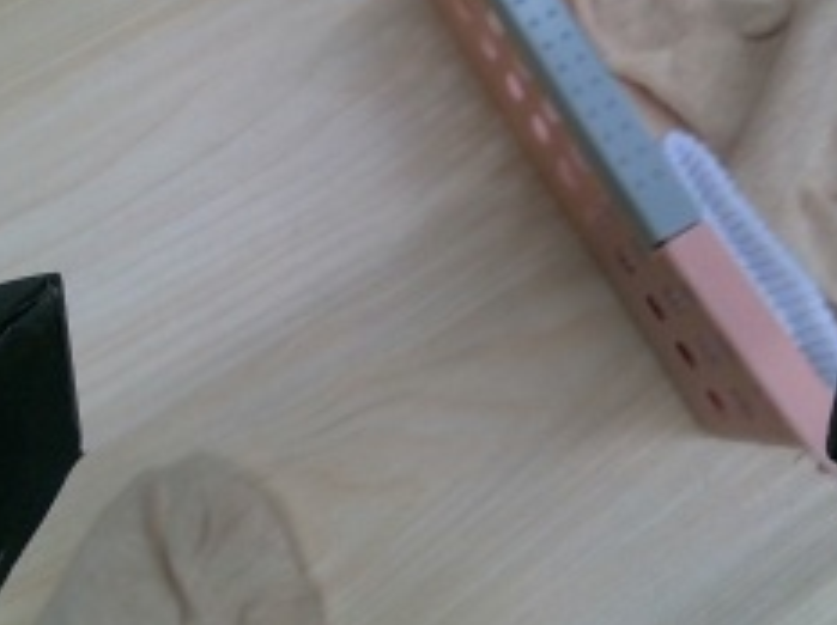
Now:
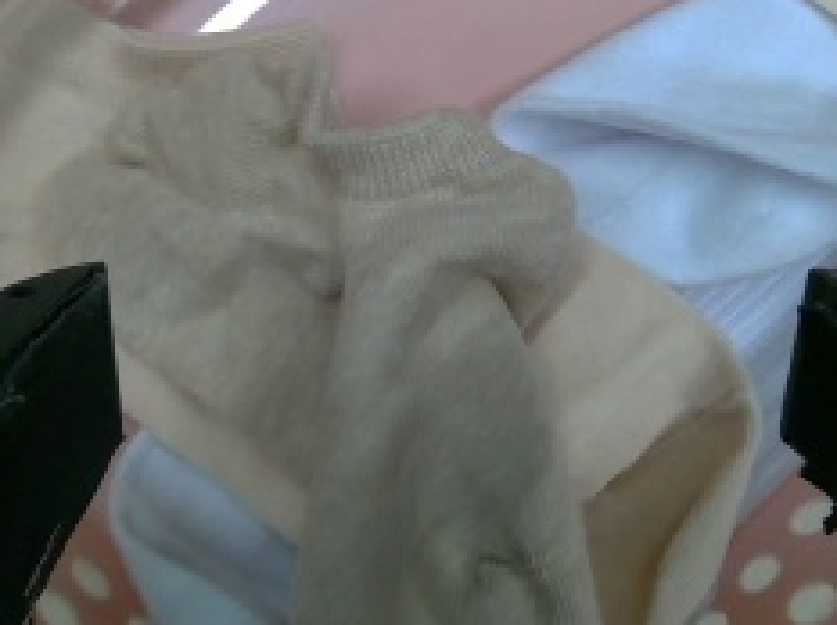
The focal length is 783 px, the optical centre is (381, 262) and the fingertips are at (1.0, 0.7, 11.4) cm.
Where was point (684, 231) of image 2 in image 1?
out of view
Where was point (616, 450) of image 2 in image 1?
out of view
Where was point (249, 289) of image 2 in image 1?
[696, 36]
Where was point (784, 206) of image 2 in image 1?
out of view
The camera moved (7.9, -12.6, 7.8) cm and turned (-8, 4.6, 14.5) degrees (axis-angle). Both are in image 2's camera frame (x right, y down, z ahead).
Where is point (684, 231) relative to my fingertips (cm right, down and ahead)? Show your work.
In image 1: out of view, so can't triangulate
Estimated depth: about 15.6 cm
Right of the camera = (x - centre x) * depth / focal length = (684 - 381) * 15.6 / 783 = 6.0 cm
Down from the camera = (y - centre y) * depth / focal length = (231 - 262) * 15.6 / 783 = -0.6 cm
Offset = (right, down, depth) - fingertips = (6.0, -0.6, 15.6) - (1.0, 0.7, 11.4) = (5.0, -1.3, 4.2) cm
Would closing now pinch that exact spot? no
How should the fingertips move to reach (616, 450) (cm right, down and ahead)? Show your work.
In image 1: out of view, so can't triangulate
Estimated depth: about 14.5 cm
Right of the camera = (x - centre x) * depth / focal length = (616 - 381) * 14.5 / 783 = 4.4 cm
Down from the camera = (y - centre y) * depth / focal length = (450 - 262) * 14.5 / 783 = 3.5 cm
Offset = (right, down, depth) - fingertips = (4.4, 3.5, 14.5) - (1.0, 0.7, 11.4) = (3.4, 2.8, 3.1) cm
Would closing now pinch that exact spot? no
